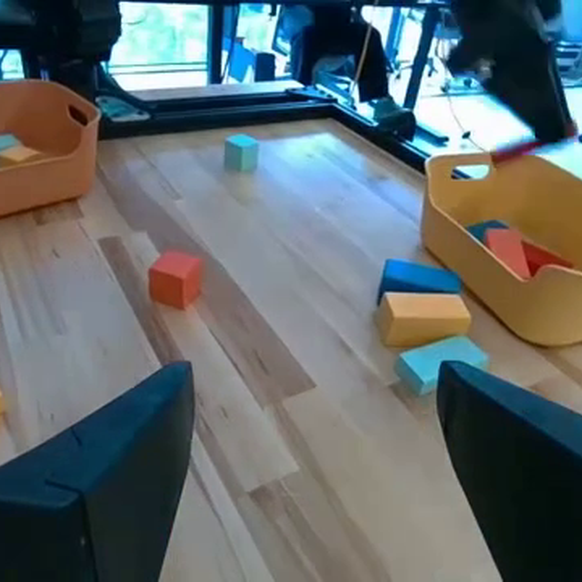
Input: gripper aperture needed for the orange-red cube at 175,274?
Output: 39 mm.
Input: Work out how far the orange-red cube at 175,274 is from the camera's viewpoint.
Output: 388 mm.
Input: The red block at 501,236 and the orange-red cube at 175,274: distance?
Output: 297 mm.
